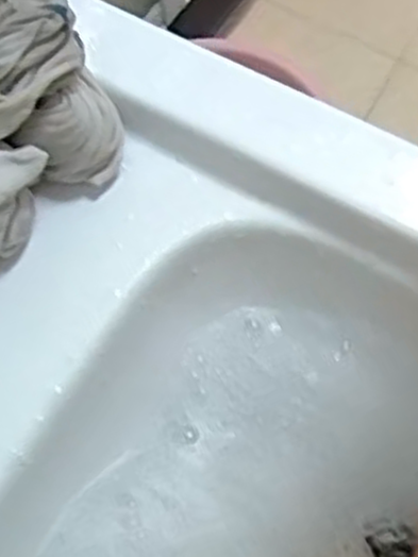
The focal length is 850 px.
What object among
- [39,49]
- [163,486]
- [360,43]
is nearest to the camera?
[39,49]

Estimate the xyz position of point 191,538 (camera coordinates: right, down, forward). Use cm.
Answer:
(-0.8, 12.9, 45.1)

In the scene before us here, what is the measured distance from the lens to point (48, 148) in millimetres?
443

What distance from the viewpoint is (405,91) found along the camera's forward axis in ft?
4.871

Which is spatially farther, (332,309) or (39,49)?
(332,309)

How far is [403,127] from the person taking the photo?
1.437 meters

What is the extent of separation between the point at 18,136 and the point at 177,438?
18.4 centimetres

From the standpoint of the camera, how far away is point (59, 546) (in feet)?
1.455

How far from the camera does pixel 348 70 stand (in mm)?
1500

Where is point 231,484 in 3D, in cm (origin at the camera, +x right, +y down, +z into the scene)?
(1.2, 10.6, 46.4)

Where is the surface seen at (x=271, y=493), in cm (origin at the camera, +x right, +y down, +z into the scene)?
(3.3, 11.1, 46.2)

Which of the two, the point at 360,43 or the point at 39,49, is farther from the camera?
the point at 360,43

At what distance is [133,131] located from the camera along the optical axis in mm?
489

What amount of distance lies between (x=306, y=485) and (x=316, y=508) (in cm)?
1.2

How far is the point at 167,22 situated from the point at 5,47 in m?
1.120

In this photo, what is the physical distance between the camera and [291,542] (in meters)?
0.454

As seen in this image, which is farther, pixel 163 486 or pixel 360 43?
pixel 360 43

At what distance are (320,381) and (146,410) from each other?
0.320ft

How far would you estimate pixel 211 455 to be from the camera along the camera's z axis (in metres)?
0.474

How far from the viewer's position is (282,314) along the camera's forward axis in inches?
19.47

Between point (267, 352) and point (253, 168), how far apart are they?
0.343ft

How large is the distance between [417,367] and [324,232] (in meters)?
0.094

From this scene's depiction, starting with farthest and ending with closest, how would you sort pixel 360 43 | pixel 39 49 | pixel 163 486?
pixel 360 43, pixel 163 486, pixel 39 49
